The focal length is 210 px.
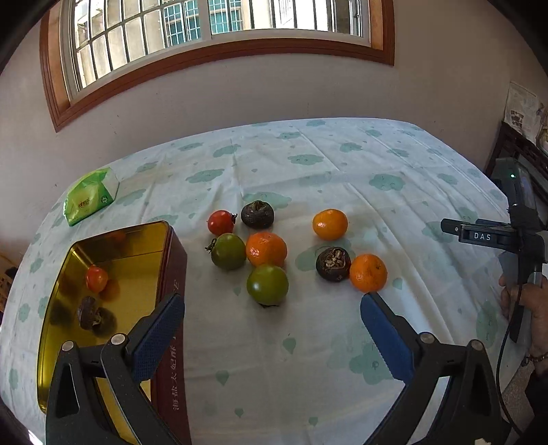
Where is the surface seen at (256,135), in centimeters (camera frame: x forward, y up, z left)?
(47.4, 23.5, 3.8)

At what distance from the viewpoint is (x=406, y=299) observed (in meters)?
0.173

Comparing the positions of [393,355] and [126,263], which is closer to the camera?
[393,355]

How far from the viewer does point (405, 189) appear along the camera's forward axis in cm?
29.6

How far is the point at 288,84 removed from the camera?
2.123ft

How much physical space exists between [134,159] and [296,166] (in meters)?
0.455

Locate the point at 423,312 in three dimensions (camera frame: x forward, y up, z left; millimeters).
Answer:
(159, -80, -150)

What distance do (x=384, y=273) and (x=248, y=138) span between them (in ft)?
1.383

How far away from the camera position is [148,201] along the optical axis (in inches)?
12.60

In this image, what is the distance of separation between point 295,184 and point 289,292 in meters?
0.178

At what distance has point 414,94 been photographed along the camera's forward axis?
697 mm

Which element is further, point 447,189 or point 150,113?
point 150,113

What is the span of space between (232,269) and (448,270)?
25.5 centimetres

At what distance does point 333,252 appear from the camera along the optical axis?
198 mm

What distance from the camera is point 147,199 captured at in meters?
0.325

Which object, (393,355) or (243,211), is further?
(243,211)

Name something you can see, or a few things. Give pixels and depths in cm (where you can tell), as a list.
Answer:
- small red tomato (96, 278): 18.4 cm
- red tin (173, 274): 18.0 cm
- green packet (91, 197)
- dark fruit (90, 317)

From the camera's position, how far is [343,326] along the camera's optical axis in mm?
165
